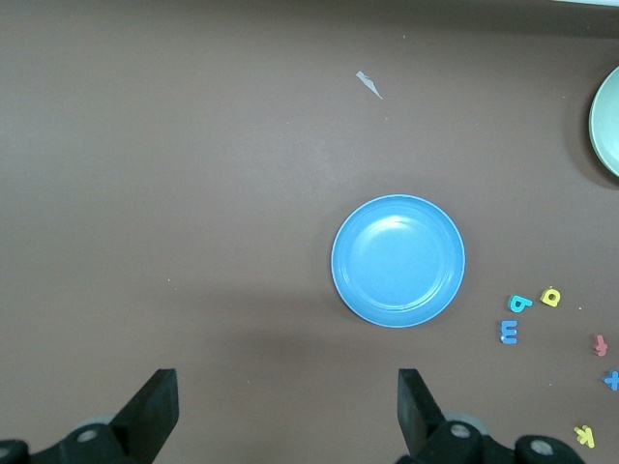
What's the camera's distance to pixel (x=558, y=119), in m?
0.563 metres
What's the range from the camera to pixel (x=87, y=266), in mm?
577 millimetres
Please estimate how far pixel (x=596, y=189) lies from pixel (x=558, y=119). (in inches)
4.8 inches
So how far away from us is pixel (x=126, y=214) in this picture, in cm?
57.2 centimetres
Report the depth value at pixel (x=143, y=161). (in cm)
56.8 centimetres
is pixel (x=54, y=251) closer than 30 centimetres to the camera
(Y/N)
N
